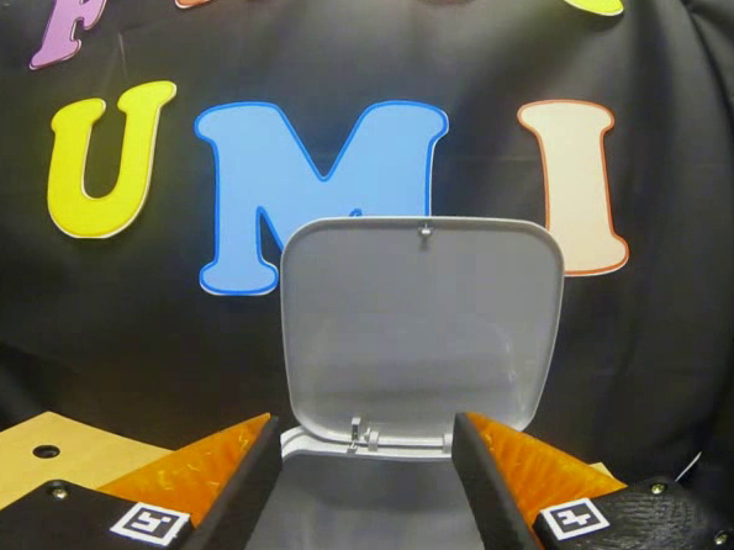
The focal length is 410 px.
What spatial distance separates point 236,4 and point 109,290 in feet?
1.948

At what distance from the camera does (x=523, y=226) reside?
23.0 centimetres

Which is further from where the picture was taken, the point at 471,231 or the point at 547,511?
the point at 471,231

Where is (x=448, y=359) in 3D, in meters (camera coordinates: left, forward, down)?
(-0.055, 0.258, 0.066)

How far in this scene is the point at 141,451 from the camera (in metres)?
0.552

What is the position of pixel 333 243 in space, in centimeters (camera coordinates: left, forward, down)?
(2.1, 24.2, -2.2)

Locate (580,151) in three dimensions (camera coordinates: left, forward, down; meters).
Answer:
(-0.306, 0.474, -0.197)

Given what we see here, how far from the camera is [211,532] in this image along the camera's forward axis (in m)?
0.070

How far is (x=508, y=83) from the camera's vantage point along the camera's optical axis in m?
0.473

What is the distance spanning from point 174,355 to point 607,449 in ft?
2.407

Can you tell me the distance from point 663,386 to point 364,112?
0.679 meters

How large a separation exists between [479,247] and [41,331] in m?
0.783

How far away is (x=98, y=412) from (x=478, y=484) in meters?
0.753

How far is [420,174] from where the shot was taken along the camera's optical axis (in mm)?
493

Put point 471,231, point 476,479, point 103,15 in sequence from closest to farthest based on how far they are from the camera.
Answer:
point 476,479 < point 471,231 < point 103,15

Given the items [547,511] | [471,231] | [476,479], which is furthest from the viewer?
[471,231]

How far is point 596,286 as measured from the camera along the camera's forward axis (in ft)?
1.620

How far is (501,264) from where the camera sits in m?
0.238

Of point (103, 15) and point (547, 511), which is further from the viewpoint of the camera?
point (103, 15)

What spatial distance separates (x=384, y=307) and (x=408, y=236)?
0.055 metres

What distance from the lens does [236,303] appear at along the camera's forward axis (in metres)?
0.527

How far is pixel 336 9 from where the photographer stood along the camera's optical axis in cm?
48.3
